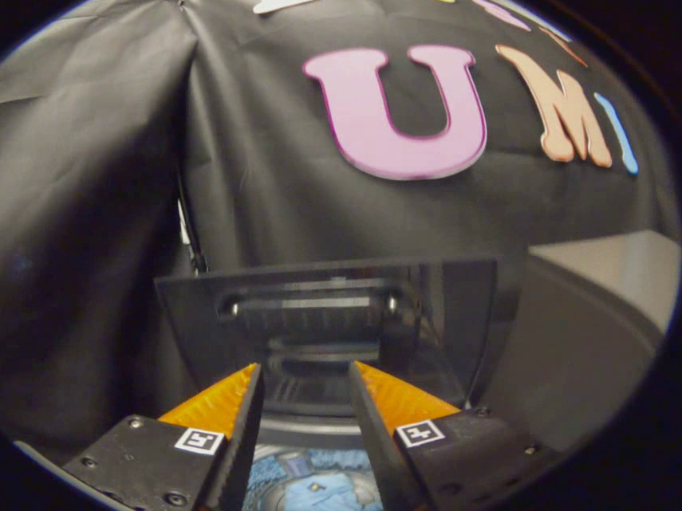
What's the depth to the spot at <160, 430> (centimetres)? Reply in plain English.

The camera sees the spot at <160, 430> at a depth of 5cm.

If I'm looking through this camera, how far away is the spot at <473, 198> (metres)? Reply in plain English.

From the viewpoint of this photo, the spot at <473, 198> is 0.37m away.

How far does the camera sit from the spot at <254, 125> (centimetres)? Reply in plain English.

Looking through the camera, the spot at <254, 125> is about 37cm away.

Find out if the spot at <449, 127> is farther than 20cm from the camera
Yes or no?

yes

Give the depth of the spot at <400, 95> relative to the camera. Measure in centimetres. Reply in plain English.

The depth of the spot at <400, 95> is 34cm.

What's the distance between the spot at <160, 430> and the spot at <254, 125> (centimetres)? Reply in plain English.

As the crow flies, the spot at <160, 430> to the spot at <254, 125> is 46cm.

